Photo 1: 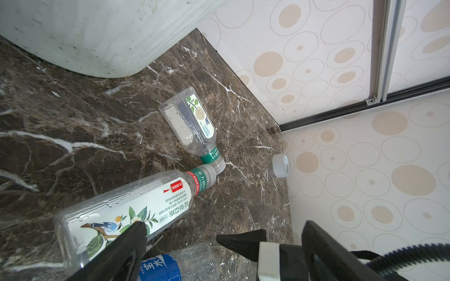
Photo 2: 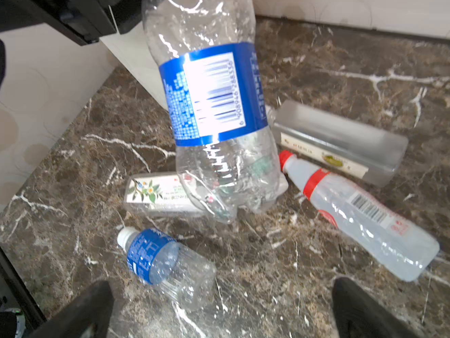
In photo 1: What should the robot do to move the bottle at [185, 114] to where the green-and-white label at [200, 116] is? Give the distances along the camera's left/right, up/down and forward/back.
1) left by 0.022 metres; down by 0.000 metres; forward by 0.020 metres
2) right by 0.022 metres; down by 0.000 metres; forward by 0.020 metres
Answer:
2) right by 0.022 metres; down by 0.000 metres; forward by 0.020 metres
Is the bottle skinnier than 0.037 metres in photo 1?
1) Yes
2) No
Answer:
2) No
